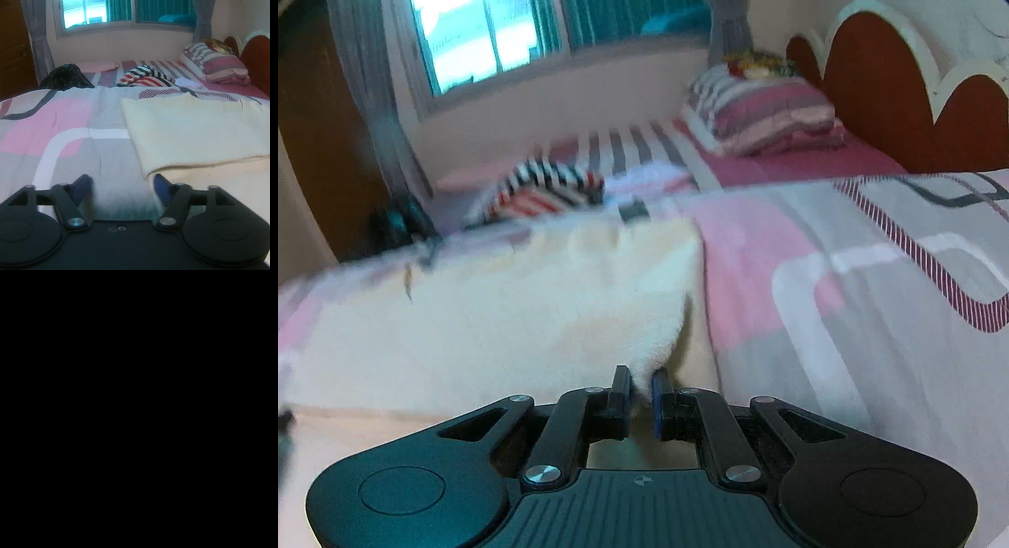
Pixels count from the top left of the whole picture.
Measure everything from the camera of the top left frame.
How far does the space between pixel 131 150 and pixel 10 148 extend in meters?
0.183

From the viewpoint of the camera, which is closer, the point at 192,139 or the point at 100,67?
the point at 192,139

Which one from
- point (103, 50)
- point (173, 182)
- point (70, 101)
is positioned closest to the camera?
point (173, 182)

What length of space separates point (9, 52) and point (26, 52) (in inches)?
11.13

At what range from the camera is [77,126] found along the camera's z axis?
0.220 m

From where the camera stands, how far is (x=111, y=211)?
0.413ft

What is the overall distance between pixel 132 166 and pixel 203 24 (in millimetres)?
1969

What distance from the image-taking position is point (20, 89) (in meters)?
1.520

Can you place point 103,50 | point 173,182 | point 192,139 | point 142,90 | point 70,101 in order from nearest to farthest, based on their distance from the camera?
point 173,182 → point 192,139 → point 70,101 → point 142,90 → point 103,50

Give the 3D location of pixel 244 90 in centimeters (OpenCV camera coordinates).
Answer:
(97.4, -39.5, 106.6)

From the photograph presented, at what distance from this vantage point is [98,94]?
0.308 metres

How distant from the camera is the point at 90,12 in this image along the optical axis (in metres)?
1.300

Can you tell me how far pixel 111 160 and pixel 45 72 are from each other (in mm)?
1712

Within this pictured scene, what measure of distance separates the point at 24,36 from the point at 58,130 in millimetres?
1854

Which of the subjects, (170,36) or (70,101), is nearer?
(70,101)

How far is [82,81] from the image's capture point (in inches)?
26.66

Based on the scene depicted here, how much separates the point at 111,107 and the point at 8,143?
0.188 m

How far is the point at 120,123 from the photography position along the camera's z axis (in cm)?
22.6

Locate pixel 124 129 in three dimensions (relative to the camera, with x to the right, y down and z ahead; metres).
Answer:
(-0.015, -0.008, 0.215)

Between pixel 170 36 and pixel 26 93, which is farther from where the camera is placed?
pixel 170 36

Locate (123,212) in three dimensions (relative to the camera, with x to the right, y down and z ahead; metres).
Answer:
(-0.009, 0.069, 0.126)

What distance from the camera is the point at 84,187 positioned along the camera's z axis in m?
0.124

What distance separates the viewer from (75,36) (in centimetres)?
135.0
